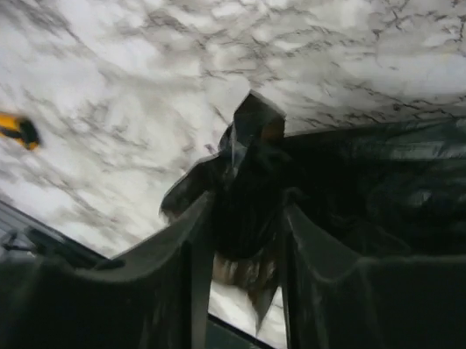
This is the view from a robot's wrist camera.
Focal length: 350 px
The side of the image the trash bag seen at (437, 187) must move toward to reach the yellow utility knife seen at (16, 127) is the left.
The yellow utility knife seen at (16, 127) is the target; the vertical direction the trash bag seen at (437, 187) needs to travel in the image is up.
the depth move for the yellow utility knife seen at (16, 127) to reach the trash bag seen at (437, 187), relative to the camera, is closer
